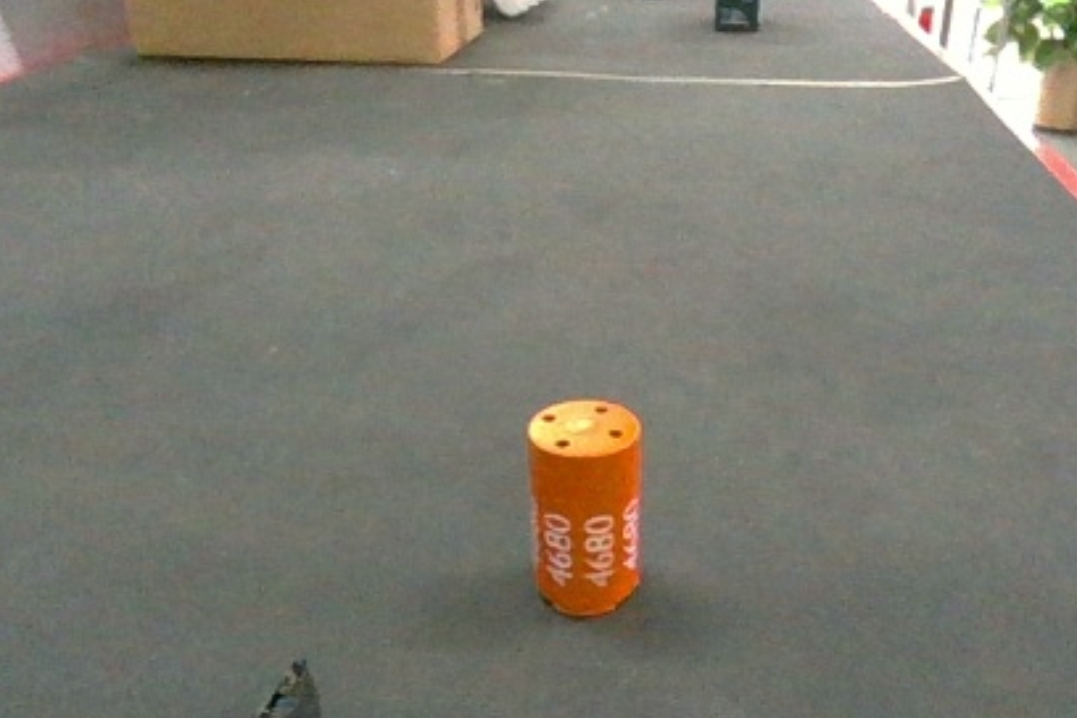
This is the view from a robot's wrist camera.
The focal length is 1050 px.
the depth at the orange cap near (x=589, y=505) (meters)?
Answer: 0.415 m
Can the hand, opened 0.02 m, get around the orange cap near (x=589, y=505)? Answer yes or no.
Answer: no
Measure longest side of the orange cap near (x=589, y=505). (Unit: meters)
Answer: 0.091 m
